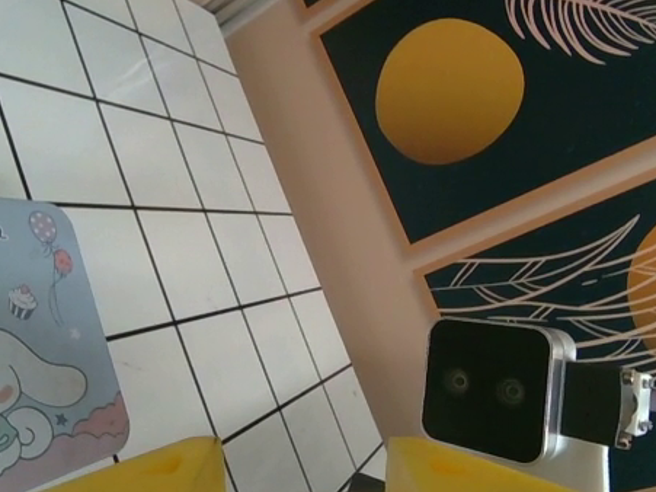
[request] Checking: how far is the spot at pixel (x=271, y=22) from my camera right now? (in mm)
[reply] 805mm.
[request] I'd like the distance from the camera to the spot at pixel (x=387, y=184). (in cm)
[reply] 74.4cm.
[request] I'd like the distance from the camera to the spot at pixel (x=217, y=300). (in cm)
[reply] 51.3cm.
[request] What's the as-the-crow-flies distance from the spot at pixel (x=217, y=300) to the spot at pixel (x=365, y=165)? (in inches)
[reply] 12.7in.
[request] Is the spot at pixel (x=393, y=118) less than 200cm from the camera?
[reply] Yep.
